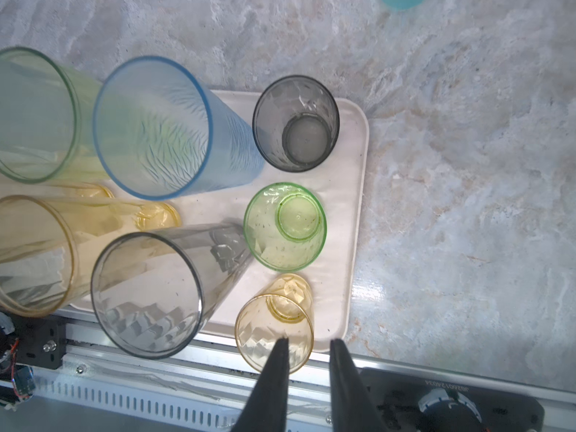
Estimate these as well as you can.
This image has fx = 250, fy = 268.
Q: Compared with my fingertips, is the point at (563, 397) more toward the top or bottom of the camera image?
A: bottom
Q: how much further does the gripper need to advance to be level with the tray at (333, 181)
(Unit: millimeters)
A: 207 millimeters
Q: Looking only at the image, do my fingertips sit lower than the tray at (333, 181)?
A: yes
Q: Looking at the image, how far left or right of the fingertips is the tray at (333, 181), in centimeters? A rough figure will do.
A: 2 centimeters right
